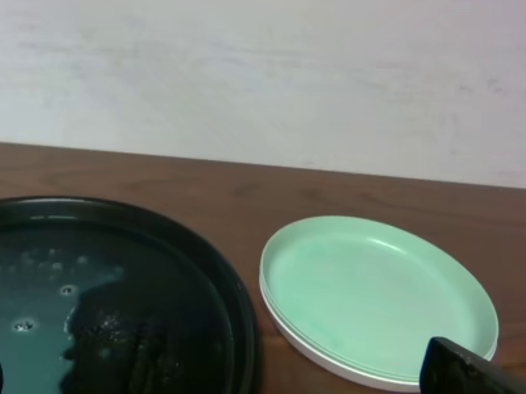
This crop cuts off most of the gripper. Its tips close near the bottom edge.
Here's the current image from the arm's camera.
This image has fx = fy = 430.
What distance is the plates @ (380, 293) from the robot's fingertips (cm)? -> 32.1cm.
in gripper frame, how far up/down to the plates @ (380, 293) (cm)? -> 14.4cm down.
